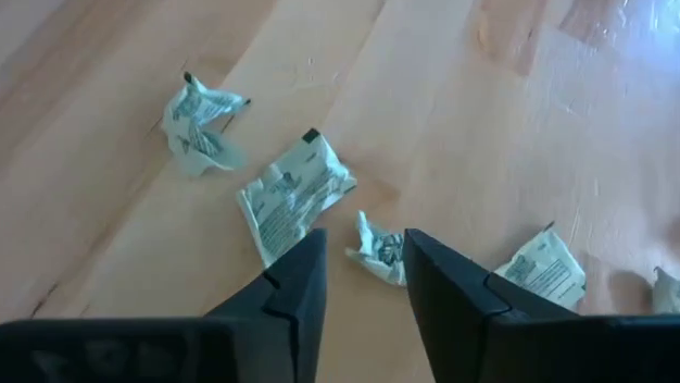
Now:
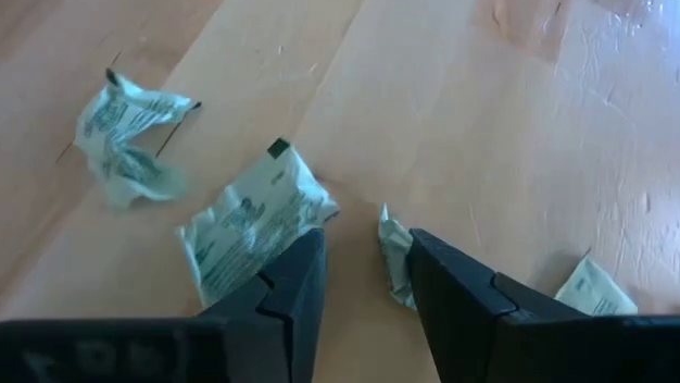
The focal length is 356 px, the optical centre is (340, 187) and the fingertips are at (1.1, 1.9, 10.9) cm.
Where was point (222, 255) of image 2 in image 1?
[270, 212]
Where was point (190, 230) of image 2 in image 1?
[247, 192]
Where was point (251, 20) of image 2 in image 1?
[287, 38]
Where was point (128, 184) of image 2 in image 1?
[202, 157]
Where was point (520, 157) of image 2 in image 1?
[498, 151]
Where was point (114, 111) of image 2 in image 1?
[192, 103]
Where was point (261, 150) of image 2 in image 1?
[297, 137]
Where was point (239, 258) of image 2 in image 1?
[283, 215]
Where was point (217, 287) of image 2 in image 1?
[266, 237]
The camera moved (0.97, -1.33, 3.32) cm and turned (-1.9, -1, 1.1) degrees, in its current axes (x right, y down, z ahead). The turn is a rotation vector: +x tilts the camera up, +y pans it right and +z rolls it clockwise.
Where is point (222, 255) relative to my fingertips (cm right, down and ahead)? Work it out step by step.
Match in image 1: (270, 212)
Lens distortion: small
With the camera's turn undone = (270, 212) rotated by (1.9, 1, -1.1) degrees = (277, 201)
Disparity in x = 277 − 222 = 55 px
Pixels from centre = 277 − 340 = -63 px
Depth = (focal length × move right − pixels from centre × move ahead) ÷ disparity = (356 × 0.97 − (-63) × 3.32) ÷ 55 = (345.32 − (-209.16)) ÷ 55 = 554.48 ÷ 55 = 10.1 cm
Right of the camera = (x − centre x) × depth ÷ focal length = (222 − 340) × 10.1 ÷ 356 = -3.3 cm
Down from the camera = (y − centre y) × depth ÷ focal length = (255 − 187) × 10.1 ÷ 356 = 1.9 cm
Offset = (right, down, depth) − fingertips = (-3.3, 1.9, 10.1) − (1.1, 1.9, 10.9) = (-4.4, 0.0, -0.8) cm
Between the fingers? maybe
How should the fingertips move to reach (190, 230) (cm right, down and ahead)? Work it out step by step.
Match in image 1: (247, 192)
Lens distortion: small
With the camera's turn undone = (247, 192) rotated by (1.9, 1, -1.1) degrees = (254, 182)
Disparity in x = 254 − 190 = 64 px
Pixels from centre = 254 − 340 = -86 px
Depth = (focal length × move right − pixels from centre × move ahead) ÷ disparity = (356 × 0.97 − (-86) × 3.32) ÷ 64 = (345.32 − (-285.52)) ÷ 64 = 630.84 ÷ 64 = 9.9 cm
Right of the camera = (x − centre x) × depth ÷ focal length = (190 − 340) × 9.9 ÷ 356 = -4.2 cm
Down from the camera = (y − centre y) × depth ÷ focal length = (230 − 187) × 9.9 ÷ 356 = 1.2 cm
Offset = (right, down, depth) − fingertips = (-4.2, 1.2, 9.9) − (1.1, 1.9, 10.9) = (-5.3, -0.7, -1.0) cm
Between the fingers? no
